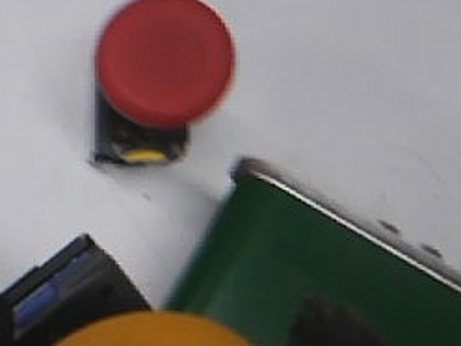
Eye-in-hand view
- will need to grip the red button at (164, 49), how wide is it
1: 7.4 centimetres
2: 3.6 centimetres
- 2: 3.6 centimetres
